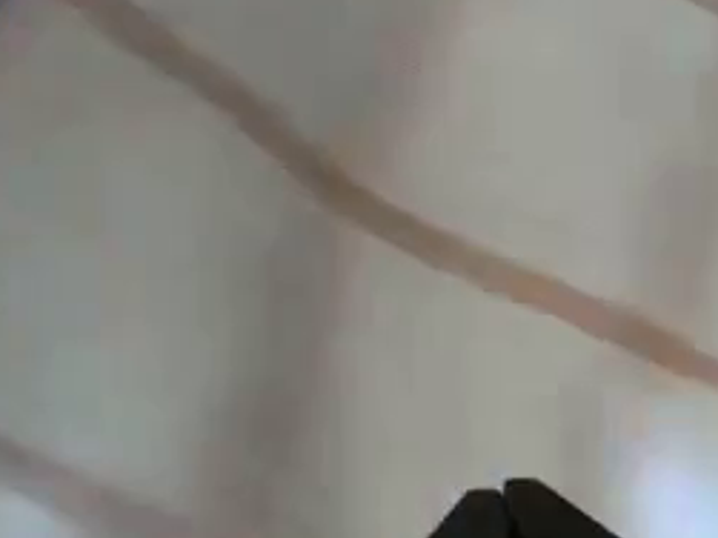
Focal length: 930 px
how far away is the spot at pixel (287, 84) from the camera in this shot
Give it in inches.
Maybe 8.6 in.

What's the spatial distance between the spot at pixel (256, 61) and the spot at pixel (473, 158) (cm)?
Approximately 5.4 cm.

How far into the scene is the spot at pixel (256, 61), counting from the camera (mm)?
Roughly 220 mm.

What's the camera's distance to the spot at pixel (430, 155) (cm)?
About 21.3 cm.

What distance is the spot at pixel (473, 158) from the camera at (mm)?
Roughly 213 mm from the viewpoint.

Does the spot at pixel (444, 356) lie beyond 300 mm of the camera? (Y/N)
N.

